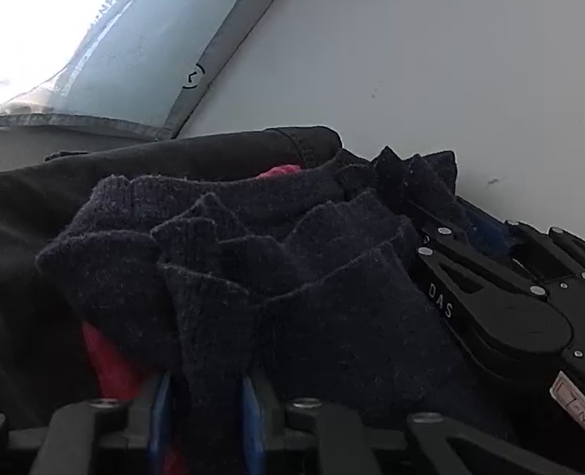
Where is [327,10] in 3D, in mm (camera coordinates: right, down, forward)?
(34, -186, 432)

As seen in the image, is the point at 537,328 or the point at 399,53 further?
the point at 399,53

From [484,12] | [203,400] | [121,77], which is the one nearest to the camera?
[203,400]

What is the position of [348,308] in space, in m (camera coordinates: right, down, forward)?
(0.018, 0.023, 0.179)

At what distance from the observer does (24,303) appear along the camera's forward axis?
6.89 inches

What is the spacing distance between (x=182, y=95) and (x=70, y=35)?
12.5cm

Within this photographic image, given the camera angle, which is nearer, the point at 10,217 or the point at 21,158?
the point at 10,217

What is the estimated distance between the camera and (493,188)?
347 millimetres

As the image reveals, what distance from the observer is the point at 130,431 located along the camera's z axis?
95 mm

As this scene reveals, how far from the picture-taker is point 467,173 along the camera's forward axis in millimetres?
359

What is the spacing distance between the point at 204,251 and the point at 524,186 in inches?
9.87

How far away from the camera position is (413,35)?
1.268 feet

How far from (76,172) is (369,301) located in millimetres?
137

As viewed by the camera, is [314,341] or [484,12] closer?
[314,341]

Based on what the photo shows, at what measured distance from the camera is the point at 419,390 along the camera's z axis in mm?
180

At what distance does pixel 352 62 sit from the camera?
1.376 feet

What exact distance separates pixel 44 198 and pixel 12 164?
188mm

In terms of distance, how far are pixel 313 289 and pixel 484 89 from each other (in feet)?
0.81

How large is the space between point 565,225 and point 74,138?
37.9cm

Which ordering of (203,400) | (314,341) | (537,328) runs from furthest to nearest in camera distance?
(537,328) > (314,341) > (203,400)

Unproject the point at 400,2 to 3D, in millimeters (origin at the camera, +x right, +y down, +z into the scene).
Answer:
(87, -177, 392)

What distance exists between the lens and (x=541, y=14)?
0.32m

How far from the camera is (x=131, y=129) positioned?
46.8cm
